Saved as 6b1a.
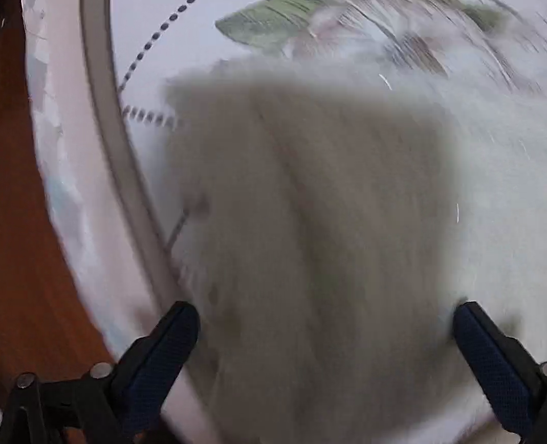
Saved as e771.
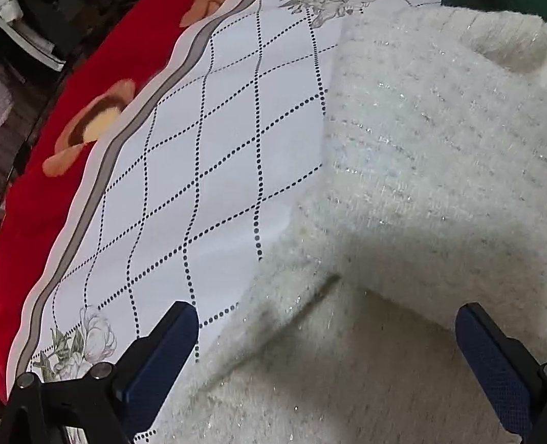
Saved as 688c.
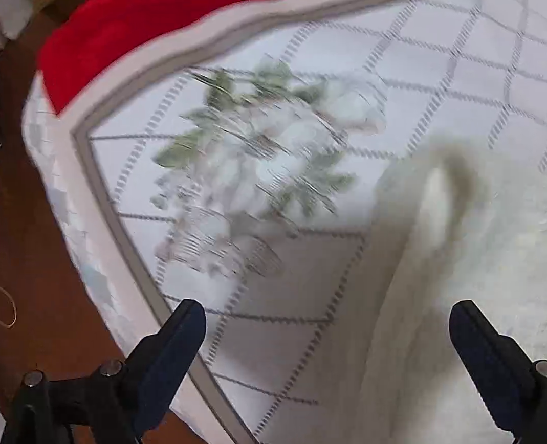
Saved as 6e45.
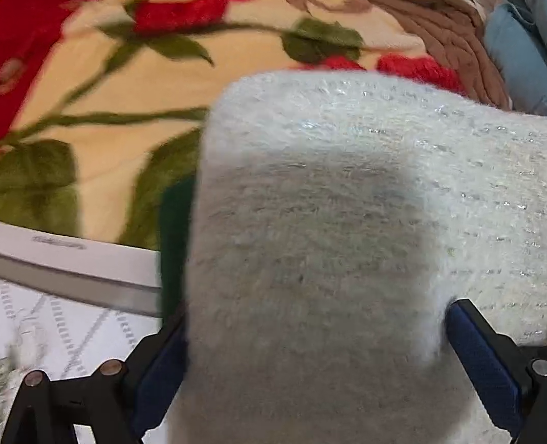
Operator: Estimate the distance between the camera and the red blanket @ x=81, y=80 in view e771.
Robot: 14.6 inches
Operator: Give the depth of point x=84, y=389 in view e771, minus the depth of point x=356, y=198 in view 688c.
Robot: -3.7 inches
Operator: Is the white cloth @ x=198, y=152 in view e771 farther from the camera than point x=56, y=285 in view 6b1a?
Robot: no
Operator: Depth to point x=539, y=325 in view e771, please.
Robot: 4.9 inches
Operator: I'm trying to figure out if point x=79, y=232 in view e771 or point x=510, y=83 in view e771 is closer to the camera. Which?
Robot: point x=510, y=83 in view e771
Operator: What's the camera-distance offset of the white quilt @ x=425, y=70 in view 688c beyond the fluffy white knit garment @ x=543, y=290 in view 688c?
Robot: 1.9 inches
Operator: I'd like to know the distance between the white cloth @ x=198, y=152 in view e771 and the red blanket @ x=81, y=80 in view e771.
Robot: 11.7 inches
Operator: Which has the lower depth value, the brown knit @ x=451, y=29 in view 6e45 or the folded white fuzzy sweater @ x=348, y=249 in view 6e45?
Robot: the folded white fuzzy sweater
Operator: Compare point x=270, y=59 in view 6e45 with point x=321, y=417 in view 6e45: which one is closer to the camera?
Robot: point x=321, y=417 in view 6e45
